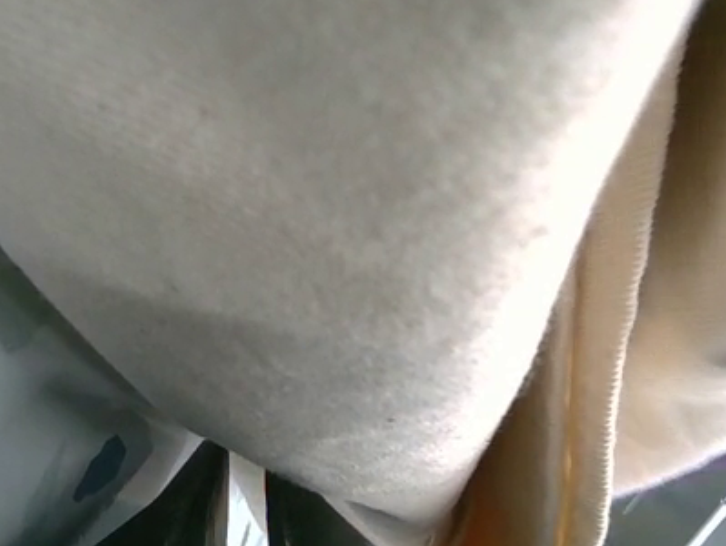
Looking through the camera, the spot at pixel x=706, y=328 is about 8.6 centimeters away.
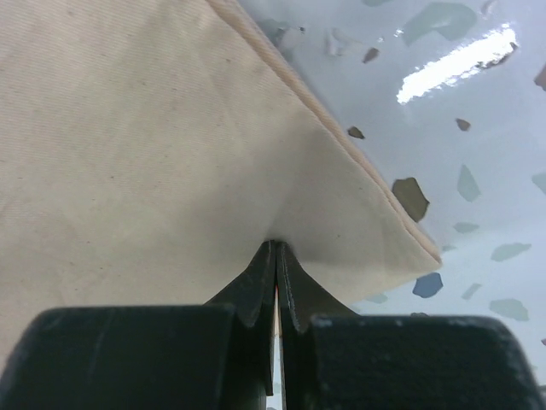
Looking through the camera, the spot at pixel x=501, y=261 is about 13.5 centimeters away.
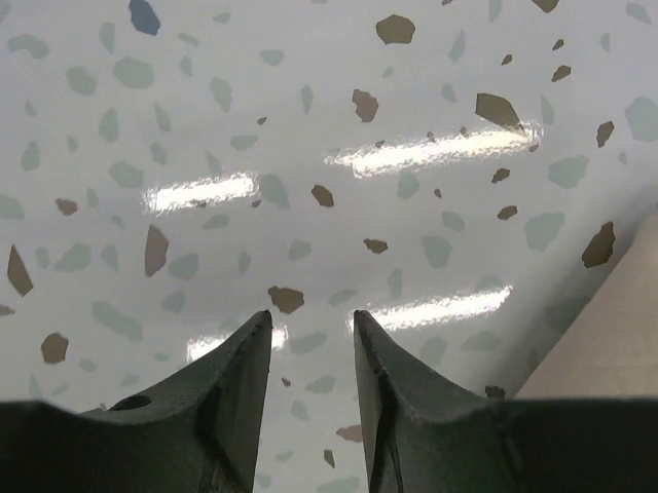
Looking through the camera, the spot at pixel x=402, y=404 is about 6.6 centimeters away.
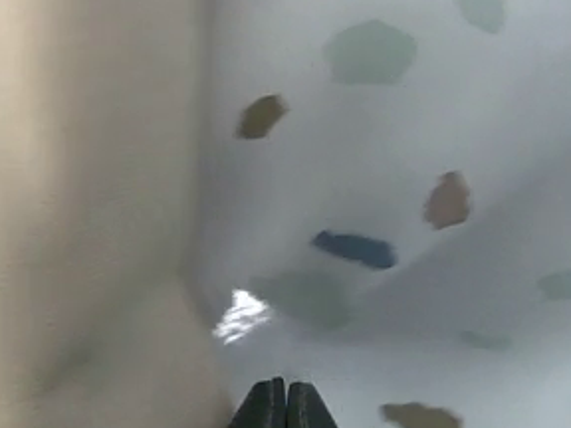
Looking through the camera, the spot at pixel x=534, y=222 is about 14.5 centimeters away.
